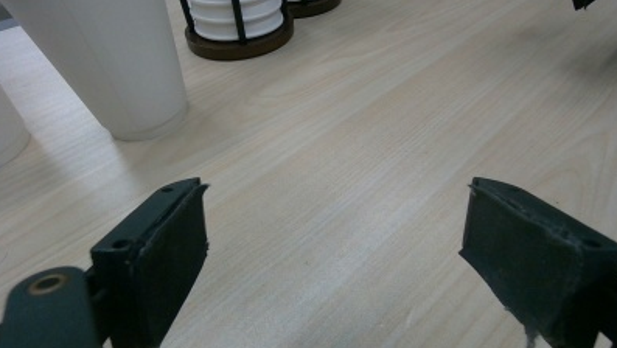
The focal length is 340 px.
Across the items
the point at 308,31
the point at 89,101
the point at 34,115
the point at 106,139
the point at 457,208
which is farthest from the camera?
the point at 308,31

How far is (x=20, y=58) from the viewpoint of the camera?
332 mm

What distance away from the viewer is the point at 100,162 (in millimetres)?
220

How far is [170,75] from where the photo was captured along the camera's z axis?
0.697 ft

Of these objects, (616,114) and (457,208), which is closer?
(457,208)

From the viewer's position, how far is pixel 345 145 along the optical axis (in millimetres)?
215

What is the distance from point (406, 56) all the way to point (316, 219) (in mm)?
184

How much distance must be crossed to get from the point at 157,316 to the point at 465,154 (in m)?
0.187

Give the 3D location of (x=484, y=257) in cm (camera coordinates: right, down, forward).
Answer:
(4.6, 2.2, 8.8)

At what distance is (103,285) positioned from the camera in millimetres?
64

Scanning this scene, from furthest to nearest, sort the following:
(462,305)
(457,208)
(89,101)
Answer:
(89,101)
(457,208)
(462,305)

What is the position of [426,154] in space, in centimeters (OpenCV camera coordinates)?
(7.2, -1.2, 20.4)

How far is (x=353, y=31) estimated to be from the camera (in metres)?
0.326

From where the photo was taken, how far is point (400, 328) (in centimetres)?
13.7

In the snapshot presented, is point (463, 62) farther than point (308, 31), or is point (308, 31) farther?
point (308, 31)

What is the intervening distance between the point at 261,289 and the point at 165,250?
0.087 metres

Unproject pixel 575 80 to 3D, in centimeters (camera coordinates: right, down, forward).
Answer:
(19.8, -7.0, 24.7)

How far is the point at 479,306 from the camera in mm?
141

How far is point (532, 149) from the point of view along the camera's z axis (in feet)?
0.660

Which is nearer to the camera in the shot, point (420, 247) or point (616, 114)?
point (420, 247)

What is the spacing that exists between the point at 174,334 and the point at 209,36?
0.243 metres

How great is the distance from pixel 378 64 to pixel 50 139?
0.840 feet

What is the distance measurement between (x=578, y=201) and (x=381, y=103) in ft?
0.424
